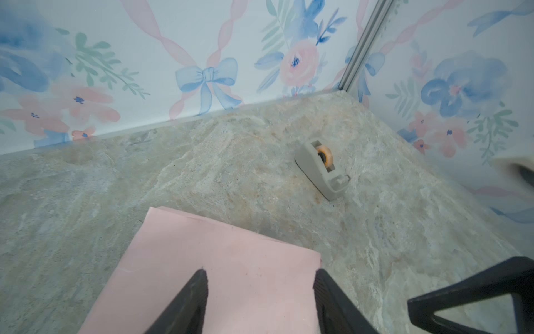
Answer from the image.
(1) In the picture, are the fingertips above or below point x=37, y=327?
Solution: Above.
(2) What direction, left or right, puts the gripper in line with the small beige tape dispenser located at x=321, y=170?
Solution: Right.
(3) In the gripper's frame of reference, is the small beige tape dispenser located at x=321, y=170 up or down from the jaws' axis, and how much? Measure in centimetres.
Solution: Down 7.6 centimetres.
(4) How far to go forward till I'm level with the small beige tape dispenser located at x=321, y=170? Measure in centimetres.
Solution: 26.5 centimetres.
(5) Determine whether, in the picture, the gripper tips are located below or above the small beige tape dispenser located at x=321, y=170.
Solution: Below.
